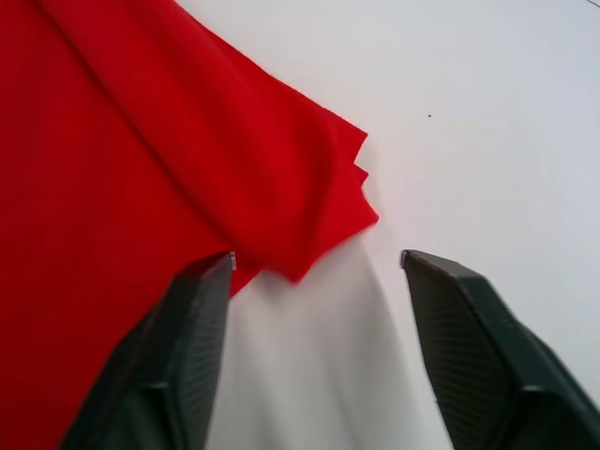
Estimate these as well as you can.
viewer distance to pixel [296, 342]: 0.11 m
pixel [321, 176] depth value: 0.13 m
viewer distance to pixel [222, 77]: 0.13 m
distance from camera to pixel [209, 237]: 0.12 m
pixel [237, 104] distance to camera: 0.13 m
